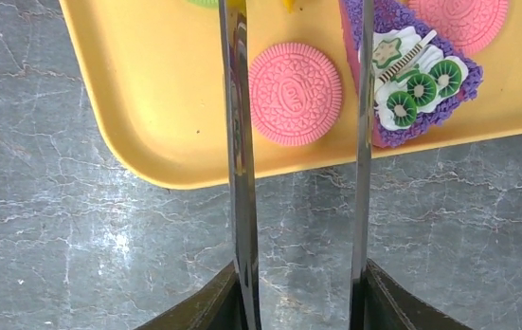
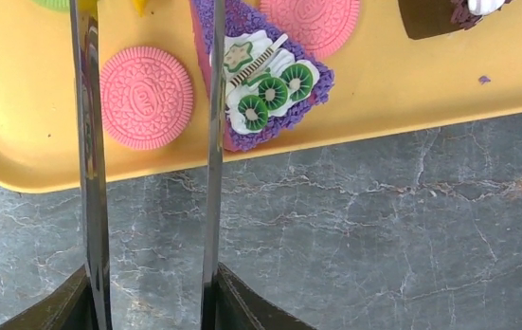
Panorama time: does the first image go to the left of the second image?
yes

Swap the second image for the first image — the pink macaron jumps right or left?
right

